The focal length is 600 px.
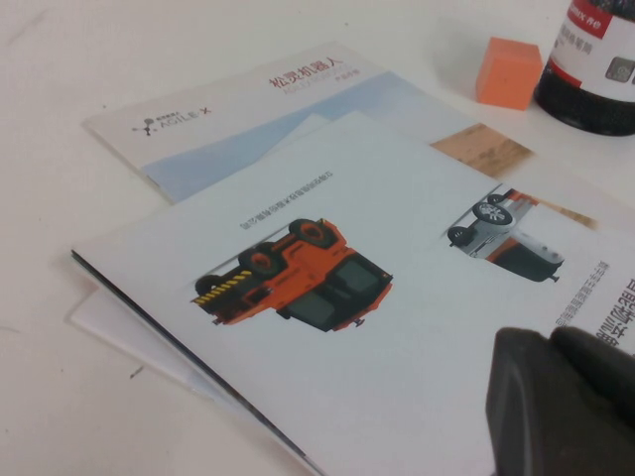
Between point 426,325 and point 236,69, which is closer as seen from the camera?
point 426,325

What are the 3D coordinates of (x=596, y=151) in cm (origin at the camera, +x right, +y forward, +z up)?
(18.4, 40.4, 6.2)

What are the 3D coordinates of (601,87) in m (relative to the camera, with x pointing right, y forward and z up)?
(0.186, 0.403, 0.103)

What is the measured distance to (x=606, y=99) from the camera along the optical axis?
40.6 cm

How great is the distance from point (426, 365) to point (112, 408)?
13.0 centimetres

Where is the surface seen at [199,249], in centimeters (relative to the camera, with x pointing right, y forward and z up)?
(-6.1, 30.5, -0.3)

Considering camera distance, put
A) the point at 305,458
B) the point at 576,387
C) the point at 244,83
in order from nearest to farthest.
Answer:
1. the point at 576,387
2. the point at 305,458
3. the point at 244,83

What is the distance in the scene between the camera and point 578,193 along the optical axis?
1.201ft

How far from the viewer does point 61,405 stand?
24.5cm

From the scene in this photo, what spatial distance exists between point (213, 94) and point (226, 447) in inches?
10.63

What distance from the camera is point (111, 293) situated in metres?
0.281

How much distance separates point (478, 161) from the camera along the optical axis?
383 mm

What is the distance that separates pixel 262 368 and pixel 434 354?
74 mm

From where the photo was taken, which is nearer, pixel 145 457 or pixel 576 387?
pixel 576 387

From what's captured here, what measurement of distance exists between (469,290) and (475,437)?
0.082 meters

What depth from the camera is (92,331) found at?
26.8 cm

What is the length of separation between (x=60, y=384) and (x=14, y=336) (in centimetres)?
3.7

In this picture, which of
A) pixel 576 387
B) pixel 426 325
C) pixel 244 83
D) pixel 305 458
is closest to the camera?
pixel 576 387

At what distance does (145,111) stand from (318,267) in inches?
7.23

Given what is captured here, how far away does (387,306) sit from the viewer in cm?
28.5

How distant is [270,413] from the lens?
0.780 feet

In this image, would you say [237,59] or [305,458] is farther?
[237,59]

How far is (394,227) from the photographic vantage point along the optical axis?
329 mm
